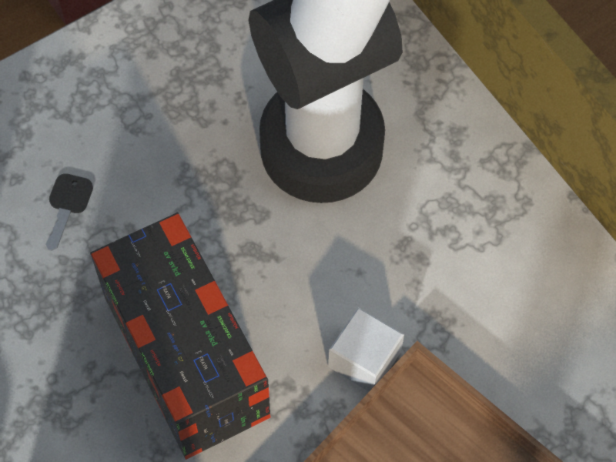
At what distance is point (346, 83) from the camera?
0.861 m

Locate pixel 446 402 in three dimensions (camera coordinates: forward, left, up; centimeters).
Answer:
(91.4, -9.0, -11.1)

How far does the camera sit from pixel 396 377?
0.920m

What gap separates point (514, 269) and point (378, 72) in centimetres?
18.0

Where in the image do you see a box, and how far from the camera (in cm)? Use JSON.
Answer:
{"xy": [182, 335], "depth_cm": 85.5}

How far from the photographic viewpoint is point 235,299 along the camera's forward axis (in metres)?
0.948

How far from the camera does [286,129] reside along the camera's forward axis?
96.4cm

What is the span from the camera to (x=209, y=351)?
851 millimetres

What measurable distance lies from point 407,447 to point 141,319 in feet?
0.626

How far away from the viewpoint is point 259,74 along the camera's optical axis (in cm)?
102.4

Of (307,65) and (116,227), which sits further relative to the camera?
(116,227)

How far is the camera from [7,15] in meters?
2.047

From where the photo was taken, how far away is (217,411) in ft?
2.783

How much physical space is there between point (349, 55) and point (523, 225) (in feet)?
0.706

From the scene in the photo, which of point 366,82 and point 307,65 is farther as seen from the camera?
point 366,82

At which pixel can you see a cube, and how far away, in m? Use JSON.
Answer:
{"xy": [365, 349], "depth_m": 0.896}

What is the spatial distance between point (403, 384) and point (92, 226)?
0.241 meters

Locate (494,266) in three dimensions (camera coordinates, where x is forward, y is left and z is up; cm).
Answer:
(95.9, -12.7, -2.4)

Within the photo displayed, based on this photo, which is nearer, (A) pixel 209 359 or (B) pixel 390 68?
(A) pixel 209 359
